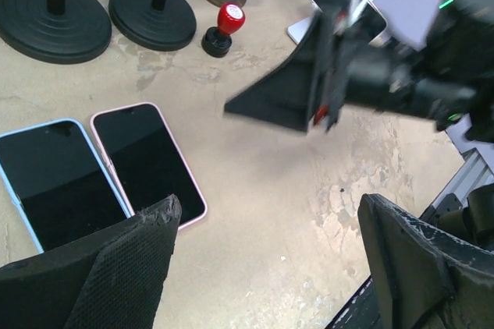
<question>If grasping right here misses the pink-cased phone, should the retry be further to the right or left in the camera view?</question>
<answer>left</answer>
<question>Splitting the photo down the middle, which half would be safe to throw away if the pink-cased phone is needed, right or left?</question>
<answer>right</answer>
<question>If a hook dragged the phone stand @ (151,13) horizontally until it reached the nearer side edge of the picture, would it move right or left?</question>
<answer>left</answer>
